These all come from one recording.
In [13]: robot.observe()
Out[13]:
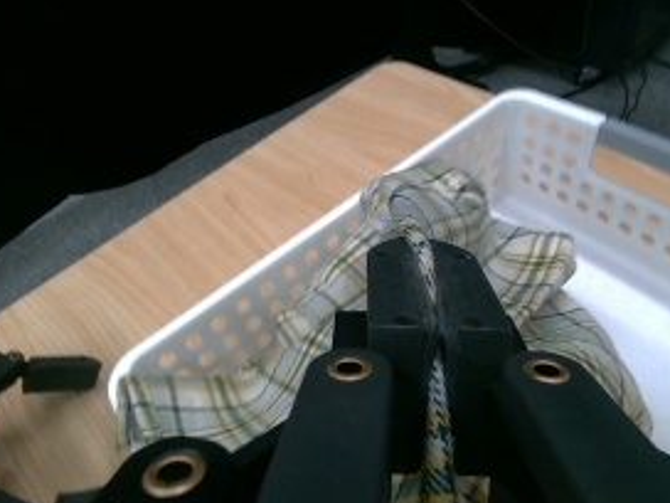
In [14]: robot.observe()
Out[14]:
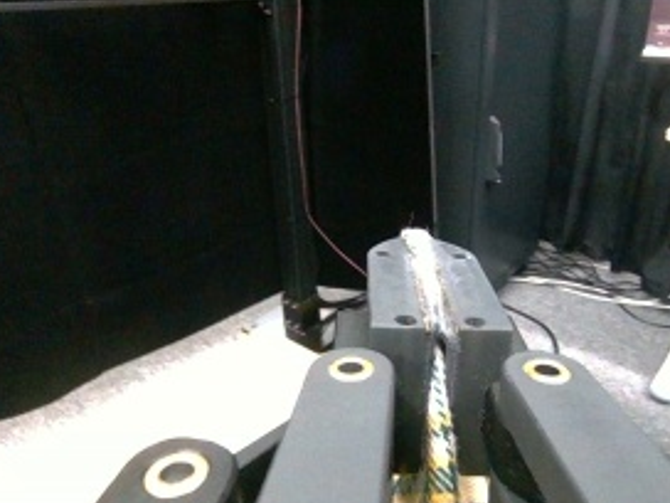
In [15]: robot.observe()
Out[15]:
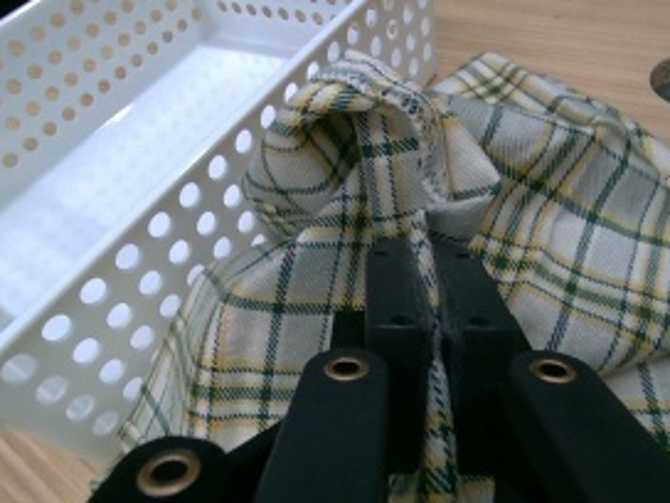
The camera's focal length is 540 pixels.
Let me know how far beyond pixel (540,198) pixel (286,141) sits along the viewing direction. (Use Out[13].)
13 centimeters
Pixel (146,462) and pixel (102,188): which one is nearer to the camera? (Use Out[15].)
Pixel (146,462)
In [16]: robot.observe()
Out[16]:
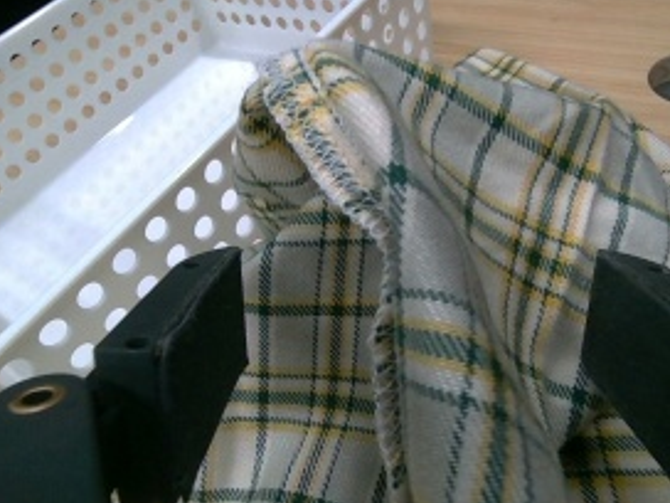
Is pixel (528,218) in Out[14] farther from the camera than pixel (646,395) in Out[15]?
Yes
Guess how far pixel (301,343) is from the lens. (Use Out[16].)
12 centimeters
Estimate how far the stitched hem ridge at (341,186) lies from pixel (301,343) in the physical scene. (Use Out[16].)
6 centimeters
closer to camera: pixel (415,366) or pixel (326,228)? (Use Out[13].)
Pixel (415,366)
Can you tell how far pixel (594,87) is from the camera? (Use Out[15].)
28 centimeters
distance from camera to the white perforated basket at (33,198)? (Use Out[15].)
33 centimeters
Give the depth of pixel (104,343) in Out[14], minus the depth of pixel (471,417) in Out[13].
140 centimeters
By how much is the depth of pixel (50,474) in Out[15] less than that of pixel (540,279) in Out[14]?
178 centimeters
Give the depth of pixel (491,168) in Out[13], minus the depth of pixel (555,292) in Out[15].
25 centimeters
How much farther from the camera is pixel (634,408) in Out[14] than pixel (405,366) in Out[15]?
130 centimeters
